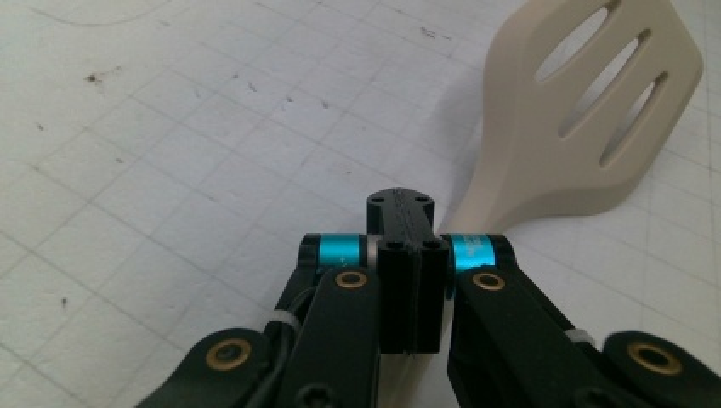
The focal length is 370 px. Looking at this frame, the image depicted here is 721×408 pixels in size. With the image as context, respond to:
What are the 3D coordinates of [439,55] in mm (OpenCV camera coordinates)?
(37, -70, 173)

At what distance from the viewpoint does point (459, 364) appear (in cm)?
7.0

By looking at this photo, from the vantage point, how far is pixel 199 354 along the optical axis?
2.13 inches

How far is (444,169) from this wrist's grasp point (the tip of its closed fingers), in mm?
38

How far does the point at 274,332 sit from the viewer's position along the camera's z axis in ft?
0.199

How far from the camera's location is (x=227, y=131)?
0.441 feet

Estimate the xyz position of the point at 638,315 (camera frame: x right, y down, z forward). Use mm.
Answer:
(87, 35, 115)

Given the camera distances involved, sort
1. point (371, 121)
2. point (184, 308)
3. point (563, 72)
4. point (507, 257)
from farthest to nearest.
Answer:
point (371, 121), point (563, 72), point (184, 308), point (507, 257)

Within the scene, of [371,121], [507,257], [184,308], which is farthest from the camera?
[371,121]

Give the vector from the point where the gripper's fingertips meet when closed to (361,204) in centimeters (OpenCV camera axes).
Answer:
(-0.9, -0.7, 1.1)

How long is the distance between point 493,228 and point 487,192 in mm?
12

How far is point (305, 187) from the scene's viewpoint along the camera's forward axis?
0.125m

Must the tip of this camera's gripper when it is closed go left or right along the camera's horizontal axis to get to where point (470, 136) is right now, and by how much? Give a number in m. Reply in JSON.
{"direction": "right", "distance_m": 0.034}

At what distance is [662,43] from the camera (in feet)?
0.438

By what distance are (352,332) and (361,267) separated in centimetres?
1.8

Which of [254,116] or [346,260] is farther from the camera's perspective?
[254,116]

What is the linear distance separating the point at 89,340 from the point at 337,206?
0.250 ft

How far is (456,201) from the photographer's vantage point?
13.0 centimetres

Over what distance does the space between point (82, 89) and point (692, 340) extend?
0.224 m

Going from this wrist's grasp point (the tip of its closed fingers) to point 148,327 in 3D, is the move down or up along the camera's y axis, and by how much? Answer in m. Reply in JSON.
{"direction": "down", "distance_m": 0.025}

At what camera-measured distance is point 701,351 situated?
111 mm

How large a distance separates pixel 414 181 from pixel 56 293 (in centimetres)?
11.1

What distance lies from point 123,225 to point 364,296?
0.087m

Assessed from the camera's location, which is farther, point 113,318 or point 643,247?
point 643,247

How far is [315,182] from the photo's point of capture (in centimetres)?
12.7

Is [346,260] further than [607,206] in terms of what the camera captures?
No

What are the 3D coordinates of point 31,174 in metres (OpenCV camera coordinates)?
(-0.104, -0.009, 0.116)
